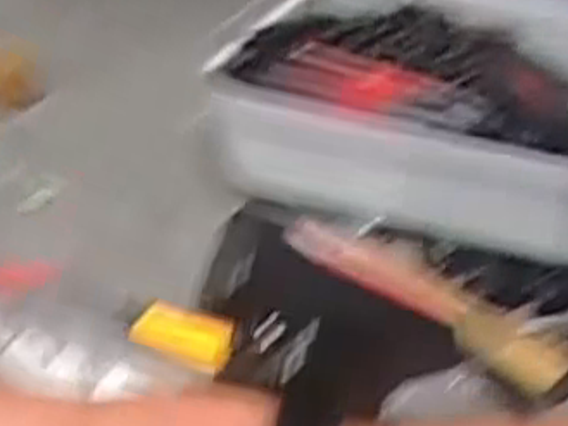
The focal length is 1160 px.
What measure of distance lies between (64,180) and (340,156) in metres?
0.164

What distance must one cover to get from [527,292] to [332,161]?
0.399ft

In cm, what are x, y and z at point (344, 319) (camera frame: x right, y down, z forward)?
(1.6, 2.9, 31.2)

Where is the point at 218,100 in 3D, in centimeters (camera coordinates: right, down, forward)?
(-3.3, -5.7, 60.8)

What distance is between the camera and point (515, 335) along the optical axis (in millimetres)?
526

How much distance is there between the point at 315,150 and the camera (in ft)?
1.964

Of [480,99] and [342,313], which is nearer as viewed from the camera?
[342,313]

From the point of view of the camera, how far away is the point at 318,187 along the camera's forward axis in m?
0.619

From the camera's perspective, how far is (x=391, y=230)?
593 millimetres

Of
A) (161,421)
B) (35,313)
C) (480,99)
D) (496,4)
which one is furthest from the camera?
(496,4)

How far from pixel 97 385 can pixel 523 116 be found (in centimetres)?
28.4

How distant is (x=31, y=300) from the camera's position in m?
0.562

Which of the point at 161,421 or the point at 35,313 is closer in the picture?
the point at 161,421

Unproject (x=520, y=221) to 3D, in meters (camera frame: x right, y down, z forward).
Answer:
(0.115, 0.004, 0.558)

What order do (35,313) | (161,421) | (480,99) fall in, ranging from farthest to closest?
1. (480,99)
2. (35,313)
3. (161,421)

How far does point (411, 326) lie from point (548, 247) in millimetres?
262

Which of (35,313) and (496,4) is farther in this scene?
(496,4)

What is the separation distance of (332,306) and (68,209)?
1.187ft

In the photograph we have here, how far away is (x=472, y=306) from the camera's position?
0.540 metres

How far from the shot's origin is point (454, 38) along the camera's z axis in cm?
66.9

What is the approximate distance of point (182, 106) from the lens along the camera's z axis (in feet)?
2.230

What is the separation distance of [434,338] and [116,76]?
0.398 m

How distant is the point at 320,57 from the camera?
0.656 m
